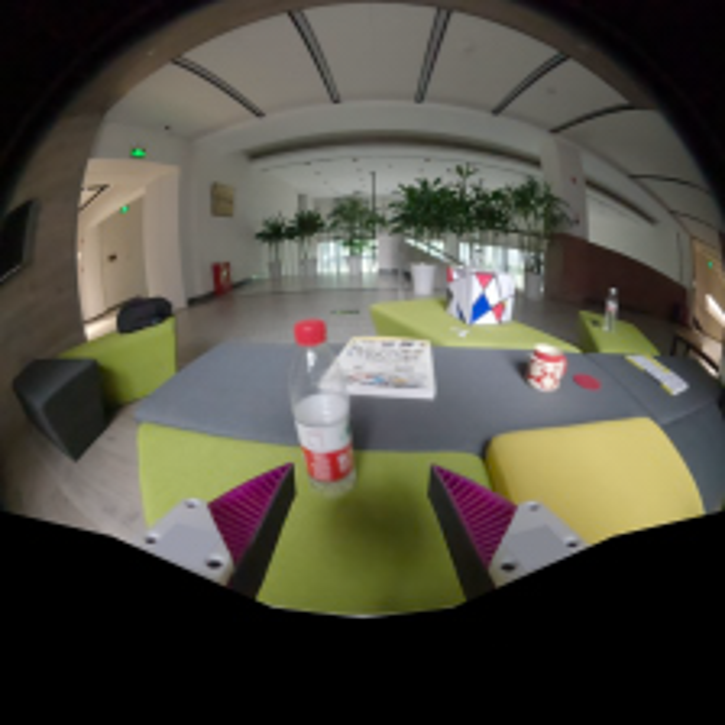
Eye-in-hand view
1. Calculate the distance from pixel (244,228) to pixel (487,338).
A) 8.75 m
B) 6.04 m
B
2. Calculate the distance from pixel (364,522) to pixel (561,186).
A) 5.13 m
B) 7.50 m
A
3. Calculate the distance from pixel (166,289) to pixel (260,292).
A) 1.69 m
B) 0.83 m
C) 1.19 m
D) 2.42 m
A
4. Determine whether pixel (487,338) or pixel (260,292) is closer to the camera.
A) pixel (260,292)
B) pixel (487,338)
B
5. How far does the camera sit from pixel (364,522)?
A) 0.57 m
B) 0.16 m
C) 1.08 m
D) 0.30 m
D
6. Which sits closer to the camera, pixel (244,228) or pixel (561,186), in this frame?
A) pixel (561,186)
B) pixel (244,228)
A
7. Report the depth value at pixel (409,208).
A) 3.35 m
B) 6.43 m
A
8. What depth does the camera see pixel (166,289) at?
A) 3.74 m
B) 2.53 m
A
